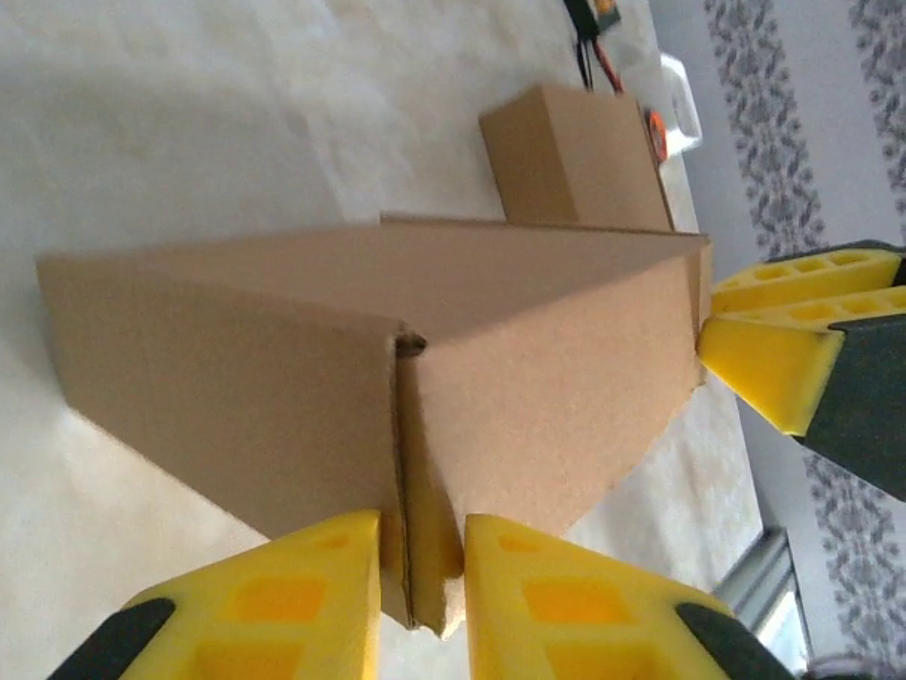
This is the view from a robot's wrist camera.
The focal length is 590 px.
[request] What translation, sideways and vertical only, points the jaws at the box seen at [427, 374]? [centimetres] No need to be exact. Leave out the unit. Count right and down as positive.
[reply] (+0, -3)
